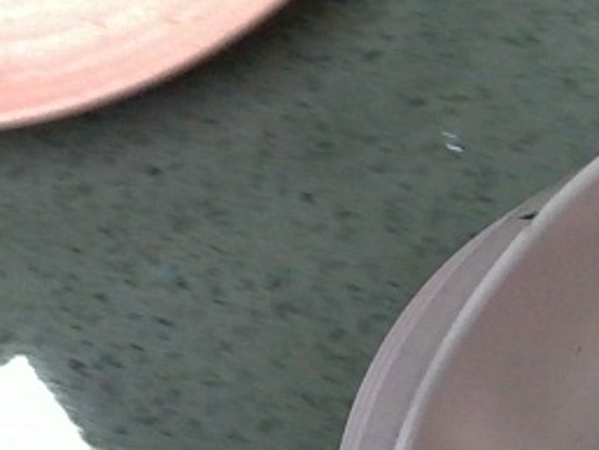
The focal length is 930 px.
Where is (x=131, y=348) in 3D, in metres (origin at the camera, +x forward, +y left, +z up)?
(0.206, 0.038, -0.028)

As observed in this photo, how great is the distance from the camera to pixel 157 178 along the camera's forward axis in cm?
21.7

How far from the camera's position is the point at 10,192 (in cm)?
21.6

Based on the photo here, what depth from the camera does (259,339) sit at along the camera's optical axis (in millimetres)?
206

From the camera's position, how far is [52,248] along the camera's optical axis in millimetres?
213

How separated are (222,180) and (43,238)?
0.044m

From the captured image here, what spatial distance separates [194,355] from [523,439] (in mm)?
85

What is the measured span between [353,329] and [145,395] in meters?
0.048

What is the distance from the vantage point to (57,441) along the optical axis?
201 millimetres

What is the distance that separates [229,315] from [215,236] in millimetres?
19

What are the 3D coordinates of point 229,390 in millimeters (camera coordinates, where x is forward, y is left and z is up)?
(203, 16, -37)

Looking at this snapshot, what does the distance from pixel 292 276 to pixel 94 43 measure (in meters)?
0.070

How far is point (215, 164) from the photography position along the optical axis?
8.57 inches

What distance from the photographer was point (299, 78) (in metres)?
0.223

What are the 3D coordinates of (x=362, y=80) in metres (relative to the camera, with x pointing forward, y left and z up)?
(0.223, -0.015, 0.034)

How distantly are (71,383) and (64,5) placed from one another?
88 mm

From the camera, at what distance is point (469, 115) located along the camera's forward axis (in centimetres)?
22.0

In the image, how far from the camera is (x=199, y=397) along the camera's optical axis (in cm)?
20.3
